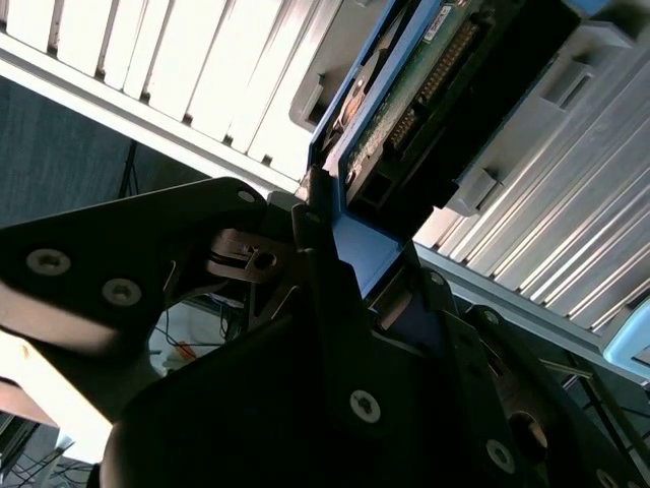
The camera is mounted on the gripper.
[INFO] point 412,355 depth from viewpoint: 89 millimetres
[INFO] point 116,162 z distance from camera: 1232 millimetres
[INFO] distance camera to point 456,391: 78 millimetres
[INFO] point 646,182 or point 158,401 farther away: point 646,182
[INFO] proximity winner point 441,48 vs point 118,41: point 441,48
